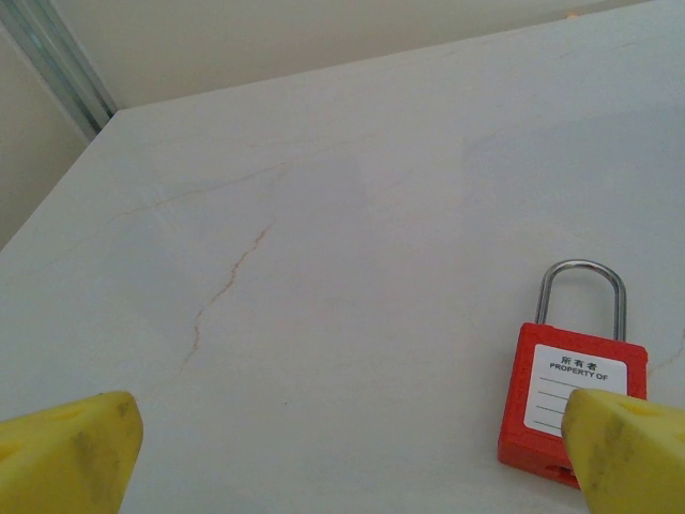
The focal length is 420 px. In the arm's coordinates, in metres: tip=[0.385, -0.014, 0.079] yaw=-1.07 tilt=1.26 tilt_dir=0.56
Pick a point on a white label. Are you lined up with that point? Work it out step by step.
White label: at (562, 372)
Going straight down, the gripper lands at: (387, 501)
Gap right in the image ≈ 0.061 m
Gap up in the image ≈ 0.029 m
Image right, in the arm's axes = (cos(yaw), sin(yaw)) = (cos(-1.07), sin(-1.07)) = (0.480, -0.877)
Image up, in the arm's axes = (-sin(yaw), cos(yaw)) = (0.877, 0.480)
Move = gap right × image right + gap up × image up = 0.061 × (0.480, -0.877) + 0.029 × (0.877, 0.480) = (0.055, -0.040) m
New position = tip + move = (0.385, -0.014) + (0.055, -0.040) = (0.440, -0.054) m
Distance to move = √(0.055² + (-0.040)²) = 0.068 m
Lined up (within 0.02 m)? 0.068 ≥ 0.02, so no
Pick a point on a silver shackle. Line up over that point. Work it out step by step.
Silver shackle: at (576, 262)
Going straight down, the gripper lands at: (387, 501)
Gap right in the image ≈ 0.088 m
Gap up in the image ≈ 0.084 m
Image right, in the arm's axes = (cos(yaw), sin(yaw)) = (cos(-1.07), sin(-1.07)) = (0.480, -0.877)
Image up, in the arm's axes = (-sin(yaw), cos(yaw)) = (0.877, 0.480)
Move = gap right × image right + gap up × image up = 0.088 × (0.480, -0.877) + 0.084 × (0.877, 0.480) = (0.116, -0.037) m
New position = tip + move = (0.385, -0.014) + (0.116, -0.037) = (0.501, -0.051) m
Distance to move = √(0.116² + (-0.037)²) = 0.122 m
Lined up to begin with (within 0.02 m)? 0.122 ≥ 0.02, so no
